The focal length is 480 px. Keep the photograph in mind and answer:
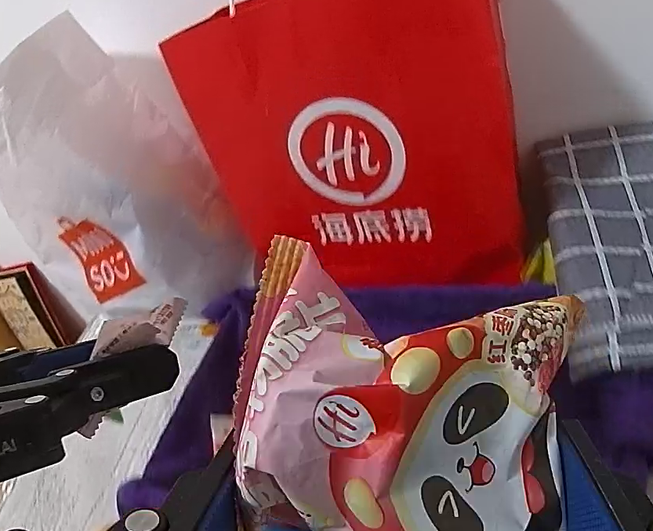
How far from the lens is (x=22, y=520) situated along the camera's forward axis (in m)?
0.362

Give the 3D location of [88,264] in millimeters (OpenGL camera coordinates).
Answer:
(-253, 5, -467)

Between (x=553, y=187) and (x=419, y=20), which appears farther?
(x=553, y=187)

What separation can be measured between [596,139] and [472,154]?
154mm

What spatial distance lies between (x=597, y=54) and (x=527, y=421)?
0.371 m

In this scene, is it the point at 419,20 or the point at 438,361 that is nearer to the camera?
the point at 438,361

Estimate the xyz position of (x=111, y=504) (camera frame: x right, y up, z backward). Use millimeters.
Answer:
(-193, -196, -349)

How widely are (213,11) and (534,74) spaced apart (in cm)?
29.5

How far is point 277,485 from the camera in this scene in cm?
8.5

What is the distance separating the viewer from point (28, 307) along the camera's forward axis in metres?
0.777

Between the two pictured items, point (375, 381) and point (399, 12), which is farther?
point (399, 12)

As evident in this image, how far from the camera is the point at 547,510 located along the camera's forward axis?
8.2 centimetres

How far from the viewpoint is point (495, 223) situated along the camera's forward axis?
335mm

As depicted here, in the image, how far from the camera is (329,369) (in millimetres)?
89

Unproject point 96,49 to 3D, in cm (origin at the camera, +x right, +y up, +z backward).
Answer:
(-20.8, 18.9, -36.1)

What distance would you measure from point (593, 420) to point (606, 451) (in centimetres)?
2.8

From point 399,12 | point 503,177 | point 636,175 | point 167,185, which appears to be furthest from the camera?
point 167,185

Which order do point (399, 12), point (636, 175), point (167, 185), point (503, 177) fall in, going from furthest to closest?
point (167, 185) → point (636, 175) → point (503, 177) → point (399, 12)

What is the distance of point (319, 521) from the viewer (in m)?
0.085

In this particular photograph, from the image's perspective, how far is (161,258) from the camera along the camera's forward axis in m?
0.423

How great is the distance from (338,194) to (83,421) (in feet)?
0.836

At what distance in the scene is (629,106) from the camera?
1.145ft

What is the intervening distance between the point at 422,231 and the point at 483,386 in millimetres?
276
